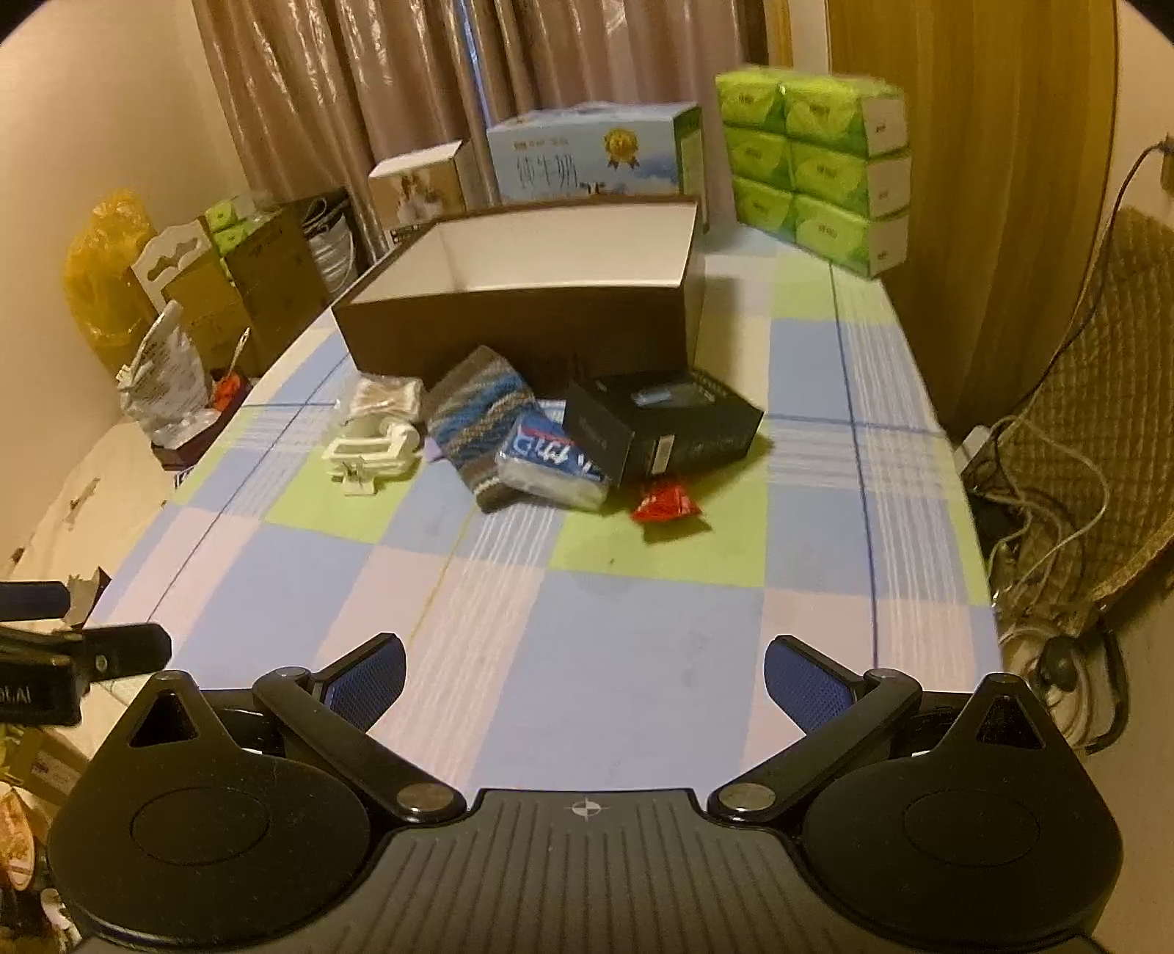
Input: If a push sent the red packet near (666, 501) sliding toward the tissue pack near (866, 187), which direction would it head from the camera's viewpoint, left or right?
Output: Right.
Input: If the tissue pack tows the red packet near (666, 501) behind it, which way is the pair heading in the image, right or left?
Output: Right.
Input: Scanning this photo from top to bottom, which do you reach first, the tissue pack or the red packet near (666, 501)?
Output: The tissue pack.
Input: Cropping away the upper part of the picture bit by bit, which of the tissue pack or the red packet near (666, 501) is the last to remain?
Output: The red packet.
